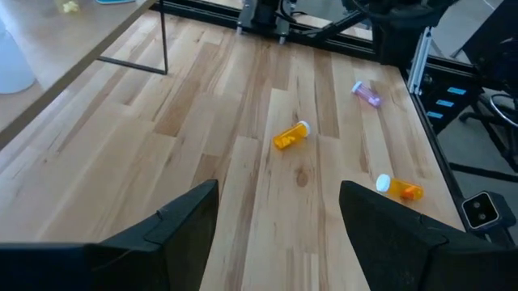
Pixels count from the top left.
Q1. Facing the camera, which way do I nudge the orange bottle at <297, 132> so it gets nearer the big white bottle at <17, 76>, my right or left?
A1. right

Q2. Should the camera pan left to bring the big white bottle at <17, 76> to the centre of the shot?
A2. yes

Q3. Dragging the mouse pointer from the orange bottle at <297, 132> to the cap at <384, 179> in this image, which way would it move, left or right?
A3. right

Q4. By the rule that equal-sized things look smaller with distance, which of two equal-sized objects at these positions would seem smallest, the big white bottle at <17, 76> or the orange bottle at <297, 132>?
A4. the orange bottle

Q5. Which of the cap at <384, 179> or the orange bottle at <297, 132> survives longer if the picture is cropped upward from its bottom?
A5. the orange bottle

Q6. Turning the picture 90 degrees anticlockwise into portrait, which half would hold the cap at <384, 179>, the bottom or top?
A6. top

